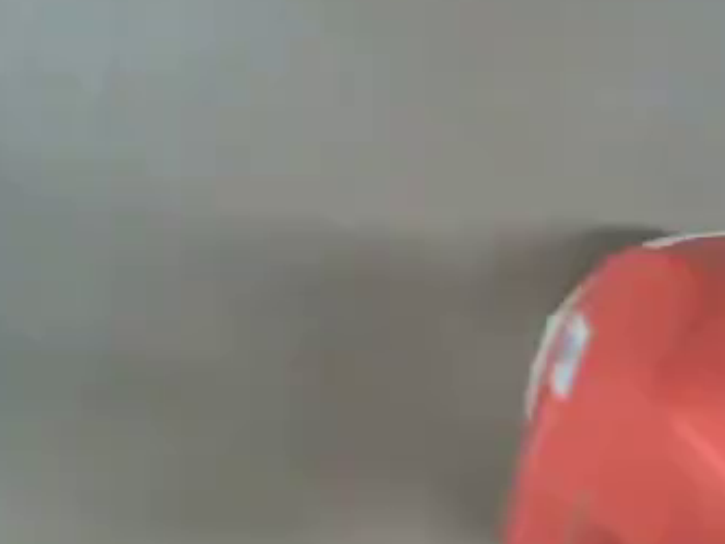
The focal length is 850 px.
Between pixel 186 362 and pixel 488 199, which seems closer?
pixel 488 199

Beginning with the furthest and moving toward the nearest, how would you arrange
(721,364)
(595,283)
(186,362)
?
(186,362) → (595,283) → (721,364)

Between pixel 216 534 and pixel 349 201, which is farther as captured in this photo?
pixel 216 534

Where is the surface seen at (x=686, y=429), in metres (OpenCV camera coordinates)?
(0.059, 0.029, 0.147)

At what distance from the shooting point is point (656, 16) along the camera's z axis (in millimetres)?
429

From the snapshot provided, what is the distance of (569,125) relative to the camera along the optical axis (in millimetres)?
442

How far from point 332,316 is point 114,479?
0.160 meters

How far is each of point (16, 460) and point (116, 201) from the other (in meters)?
0.163

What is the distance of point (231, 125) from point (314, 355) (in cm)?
12.9

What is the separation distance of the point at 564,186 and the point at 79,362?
284 mm

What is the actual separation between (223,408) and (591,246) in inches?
8.82

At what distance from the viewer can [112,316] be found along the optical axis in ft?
1.600

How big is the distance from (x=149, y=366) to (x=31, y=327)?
0.066 meters

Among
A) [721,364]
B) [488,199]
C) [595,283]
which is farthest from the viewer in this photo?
[488,199]

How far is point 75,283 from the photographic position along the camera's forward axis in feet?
1.598

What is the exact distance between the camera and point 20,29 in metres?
0.470

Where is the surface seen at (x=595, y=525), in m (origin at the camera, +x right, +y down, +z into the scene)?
(0.050, 0.054, 0.172)

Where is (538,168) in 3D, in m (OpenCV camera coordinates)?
(0.094, -0.055, 0.447)

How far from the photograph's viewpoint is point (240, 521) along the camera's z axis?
498 mm

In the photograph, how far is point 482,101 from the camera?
1.464 ft

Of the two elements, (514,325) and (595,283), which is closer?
(595,283)

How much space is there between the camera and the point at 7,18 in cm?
47.0

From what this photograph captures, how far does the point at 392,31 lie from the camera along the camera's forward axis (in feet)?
1.466
